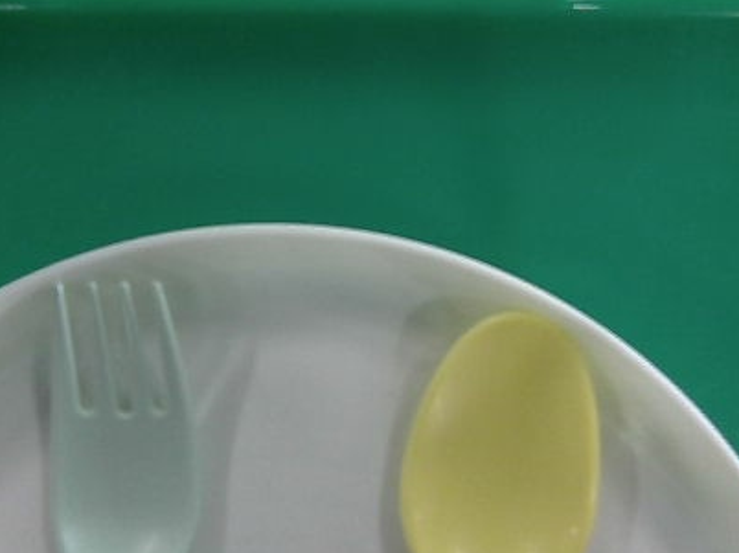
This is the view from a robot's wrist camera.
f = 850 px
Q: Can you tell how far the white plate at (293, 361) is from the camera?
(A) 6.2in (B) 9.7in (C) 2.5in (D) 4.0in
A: A
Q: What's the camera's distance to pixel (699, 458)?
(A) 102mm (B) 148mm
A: B
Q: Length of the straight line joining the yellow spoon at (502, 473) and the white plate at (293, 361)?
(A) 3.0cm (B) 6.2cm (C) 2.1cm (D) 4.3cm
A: D
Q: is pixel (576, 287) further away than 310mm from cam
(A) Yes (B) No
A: B
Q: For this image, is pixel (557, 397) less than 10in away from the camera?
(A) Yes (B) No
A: A
